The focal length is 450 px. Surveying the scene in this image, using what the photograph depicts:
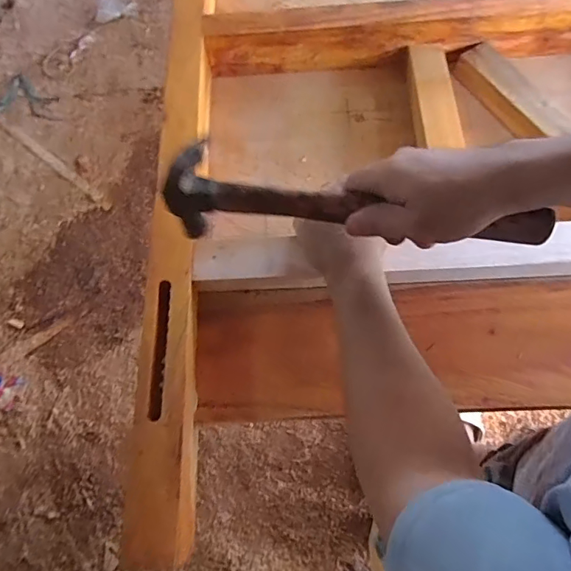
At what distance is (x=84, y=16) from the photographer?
1891 mm

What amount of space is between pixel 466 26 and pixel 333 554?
122.9 centimetres

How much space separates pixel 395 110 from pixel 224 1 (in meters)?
0.38

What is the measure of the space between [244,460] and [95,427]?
1.510 feet

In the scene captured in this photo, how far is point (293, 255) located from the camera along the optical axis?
1.641 feet

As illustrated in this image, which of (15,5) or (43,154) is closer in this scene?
(43,154)

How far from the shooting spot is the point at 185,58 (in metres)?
0.61

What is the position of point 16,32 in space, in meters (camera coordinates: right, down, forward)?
(-1.125, -1.058, 1.843)

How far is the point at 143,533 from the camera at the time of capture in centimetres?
40.6

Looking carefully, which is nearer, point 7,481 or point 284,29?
point 284,29

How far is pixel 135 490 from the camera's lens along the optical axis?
0.42 metres

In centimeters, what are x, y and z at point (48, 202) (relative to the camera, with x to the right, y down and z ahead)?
(-86.0, -30.2, 160.9)

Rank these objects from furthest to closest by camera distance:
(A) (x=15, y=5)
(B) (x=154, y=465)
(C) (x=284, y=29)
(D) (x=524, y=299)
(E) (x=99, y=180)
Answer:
(A) (x=15, y=5), (E) (x=99, y=180), (C) (x=284, y=29), (D) (x=524, y=299), (B) (x=154, y=465)

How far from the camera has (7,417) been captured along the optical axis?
134.3 centimetres

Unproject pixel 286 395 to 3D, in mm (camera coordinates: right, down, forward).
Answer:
(1, 119, 489)

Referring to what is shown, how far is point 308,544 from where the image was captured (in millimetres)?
1222

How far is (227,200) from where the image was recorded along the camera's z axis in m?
0.41

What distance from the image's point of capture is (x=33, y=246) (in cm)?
155.5

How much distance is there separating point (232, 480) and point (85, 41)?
1780 mm

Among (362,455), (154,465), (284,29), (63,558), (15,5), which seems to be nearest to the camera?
(362,455)

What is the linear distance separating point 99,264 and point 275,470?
2.883 ft

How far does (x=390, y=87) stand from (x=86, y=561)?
4.490ft
